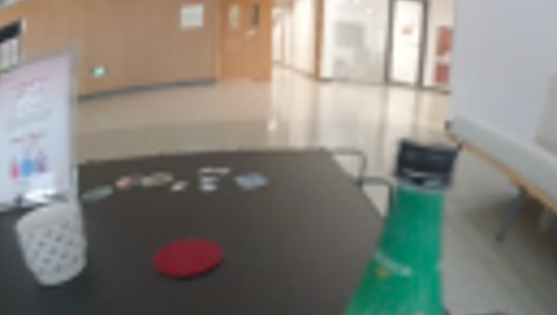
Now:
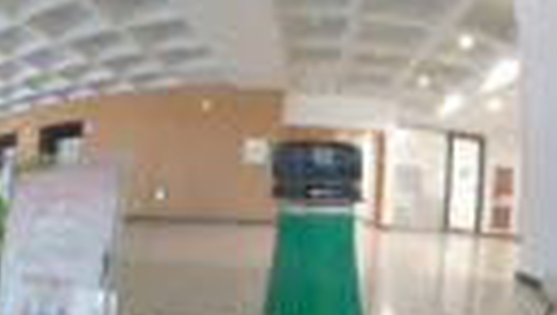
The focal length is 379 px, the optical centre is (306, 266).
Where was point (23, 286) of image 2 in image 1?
[12, 146]
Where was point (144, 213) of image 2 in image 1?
[86, 92]
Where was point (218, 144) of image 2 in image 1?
[153, 15]
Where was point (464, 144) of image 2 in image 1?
[406, 4]
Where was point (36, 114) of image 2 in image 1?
out of view
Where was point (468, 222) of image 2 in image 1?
[409, 76]
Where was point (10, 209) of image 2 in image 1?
out of view
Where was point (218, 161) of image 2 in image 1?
[154, 31]
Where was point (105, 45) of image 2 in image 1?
out of view
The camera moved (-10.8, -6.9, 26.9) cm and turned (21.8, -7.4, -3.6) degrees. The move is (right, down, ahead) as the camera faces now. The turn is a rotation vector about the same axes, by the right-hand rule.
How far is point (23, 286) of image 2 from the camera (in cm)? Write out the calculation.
Same point in image 1: (12, 146)
Lens distortion: too large to triangulate
Estimated depth ≈ 44.2 cm
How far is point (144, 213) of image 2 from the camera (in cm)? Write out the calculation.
Same point in image 1: (86, 92)
Lens distortion: too large to triangulate
Estimated depth ≈ 681.2 cm
